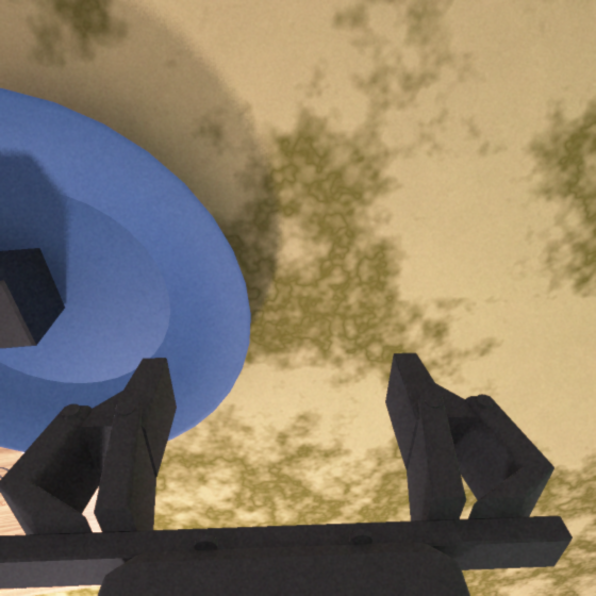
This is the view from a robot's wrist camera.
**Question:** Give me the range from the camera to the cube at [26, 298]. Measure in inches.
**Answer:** Around 8.3 inches.

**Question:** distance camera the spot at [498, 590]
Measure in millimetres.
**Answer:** Around 475 millimetres.

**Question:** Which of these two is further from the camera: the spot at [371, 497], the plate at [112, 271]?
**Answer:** The spot at [371, 497].

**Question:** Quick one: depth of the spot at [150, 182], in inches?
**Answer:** Around 7.8 inches.

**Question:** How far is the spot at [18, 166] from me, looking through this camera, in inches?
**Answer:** Around 7.9 inches.

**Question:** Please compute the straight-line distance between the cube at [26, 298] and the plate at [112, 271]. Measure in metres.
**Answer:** Around 0.044 metres.

